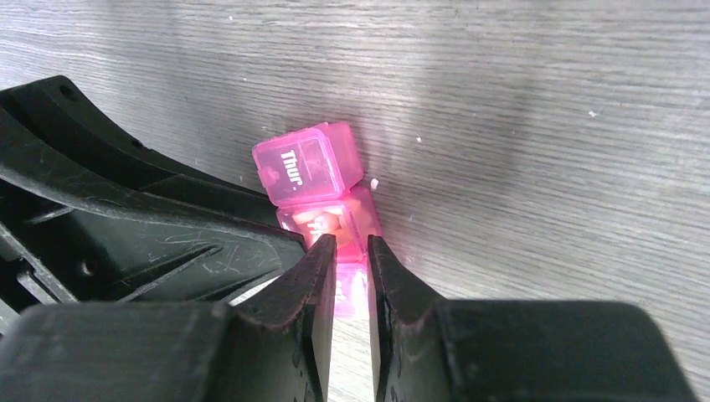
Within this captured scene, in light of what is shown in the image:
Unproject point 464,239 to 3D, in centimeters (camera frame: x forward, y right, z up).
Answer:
(14.6, 4.3, -1.5)

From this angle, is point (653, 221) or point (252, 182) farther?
point (252, 182)

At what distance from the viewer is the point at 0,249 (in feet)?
0.38

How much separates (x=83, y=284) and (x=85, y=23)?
162 mm

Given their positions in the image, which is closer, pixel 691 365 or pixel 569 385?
pixel 569 385

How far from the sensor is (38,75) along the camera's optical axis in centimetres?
25.1

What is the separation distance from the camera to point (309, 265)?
4.24 inches

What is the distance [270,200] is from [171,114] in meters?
0.09

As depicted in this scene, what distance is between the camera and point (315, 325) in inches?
3.06

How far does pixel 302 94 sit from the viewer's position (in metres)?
0.15

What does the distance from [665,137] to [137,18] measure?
0.747 ft

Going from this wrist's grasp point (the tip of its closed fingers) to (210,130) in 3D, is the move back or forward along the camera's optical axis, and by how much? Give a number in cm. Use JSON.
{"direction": "forward", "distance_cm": 4.0}

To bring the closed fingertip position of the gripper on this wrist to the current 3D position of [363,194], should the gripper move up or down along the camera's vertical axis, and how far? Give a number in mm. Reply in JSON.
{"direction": "up", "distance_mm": 20}

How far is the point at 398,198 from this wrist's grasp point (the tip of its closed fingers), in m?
0.03

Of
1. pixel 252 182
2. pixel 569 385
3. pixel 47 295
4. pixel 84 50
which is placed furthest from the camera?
pixel 84 50

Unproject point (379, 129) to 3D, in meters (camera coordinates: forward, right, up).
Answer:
(0.143, 0.009, 0.029)

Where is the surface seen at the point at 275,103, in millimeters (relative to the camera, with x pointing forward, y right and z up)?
(162, -37, 44)

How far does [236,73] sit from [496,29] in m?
0.11

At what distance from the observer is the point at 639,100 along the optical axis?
0.10 meters

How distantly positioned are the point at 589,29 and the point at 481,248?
8.1 centimetres

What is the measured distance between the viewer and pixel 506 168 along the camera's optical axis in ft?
0.41

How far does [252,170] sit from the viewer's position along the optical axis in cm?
18.7

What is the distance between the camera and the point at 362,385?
220 millimetres

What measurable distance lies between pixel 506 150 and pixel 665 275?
64mm

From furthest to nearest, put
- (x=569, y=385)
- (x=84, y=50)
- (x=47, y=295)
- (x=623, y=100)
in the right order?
(x=84, y=50) → (x=47, y=295) → (x=623, y=100) → (x=569, y=385)

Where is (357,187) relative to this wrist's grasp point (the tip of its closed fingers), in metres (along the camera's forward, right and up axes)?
(0.002, 0.003, 0.023)

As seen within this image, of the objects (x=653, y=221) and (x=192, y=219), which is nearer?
(x=653, y=221)
